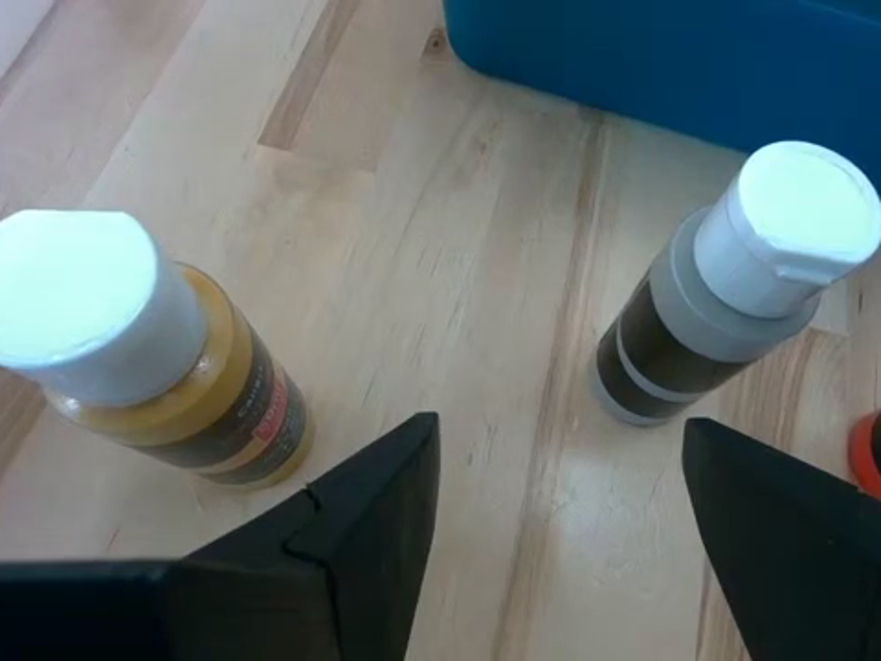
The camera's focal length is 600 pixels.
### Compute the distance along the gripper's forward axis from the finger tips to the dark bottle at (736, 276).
0.9 cm

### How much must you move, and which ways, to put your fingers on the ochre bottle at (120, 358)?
6.6 cm left, 2.3 cm up, 1.8 cm back

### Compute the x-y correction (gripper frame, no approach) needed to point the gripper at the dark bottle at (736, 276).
3.1 cm right, 2.9 cm up

